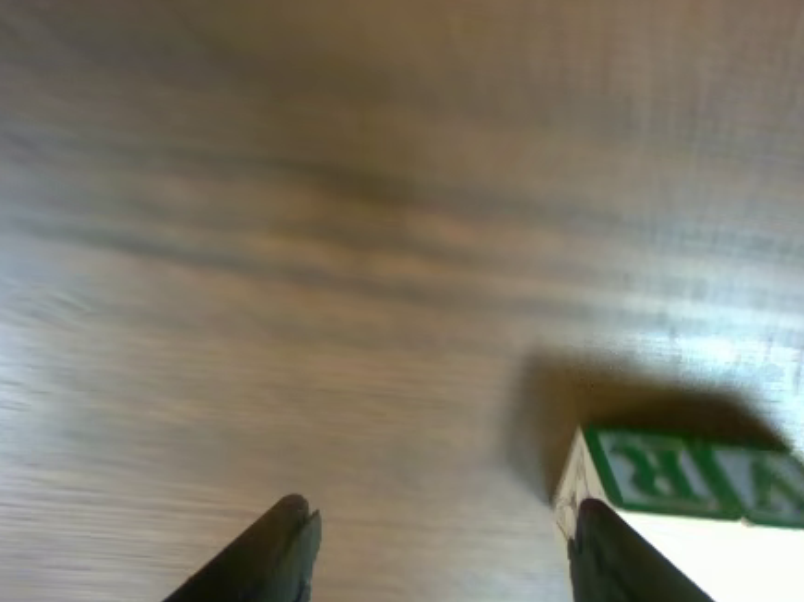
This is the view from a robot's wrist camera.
how far is the block in front of gripper along the direction its pointing
(in cm) No need to be exact. Answer: 3 centimeters
What's the lateral misalignment of the block relative to the jaws? (in cm) No need to be exact. Answer: right 7 centimeters
